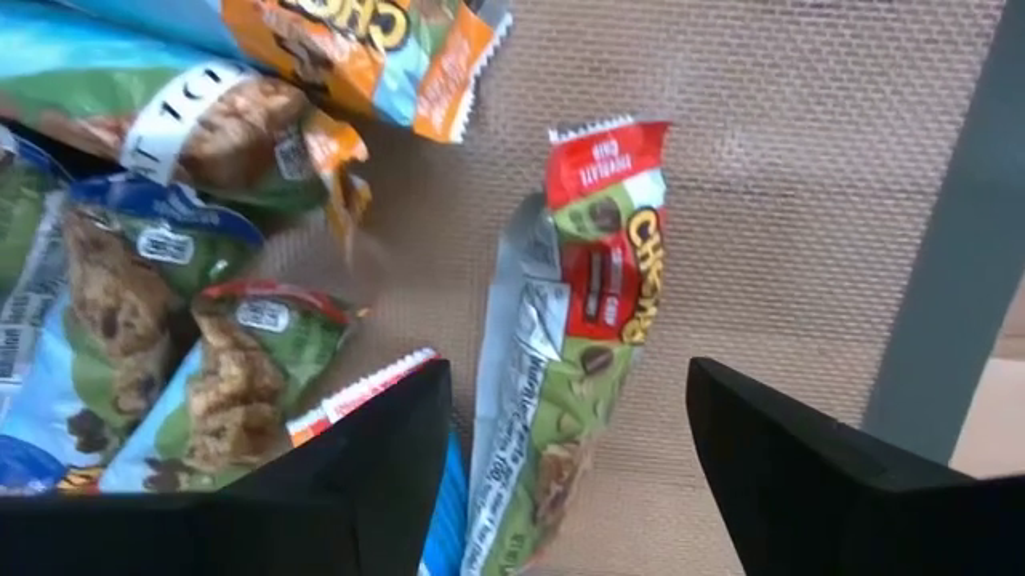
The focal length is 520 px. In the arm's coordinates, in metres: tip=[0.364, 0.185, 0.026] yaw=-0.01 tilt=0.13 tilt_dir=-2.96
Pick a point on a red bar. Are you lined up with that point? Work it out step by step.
Red bar: pixel (585, 360)
Where the gripper would land: (573, 355)
Gap right in the image ≈ 0.003 m
Gap up in the image ≈ -0.002 m
Image right, in the arm's axes = (cos(yaw), sin(yaw)) = (cos(-0.01), sin(-0.01)) = (1.000, -0.010)
Image up, in the arm's axes = (-sin(yaw), cos(yaw)) = (0.010, 1.000)
Move = gap right × image right + gap up × image up = 0.003 × (1.000, -0.010) + (-0.002) × (0.010, 1.000) = (0.003, -0.002) m
Target = tip + move = (0.364, 0.185) + (0.003, -0.002) = (0.367, 0.183) m
Distance to move = √(0.003² + (-0.002)²) = 0.004 m
Lined up (within 0.02 m)? 0.004 < 0.02, so yes
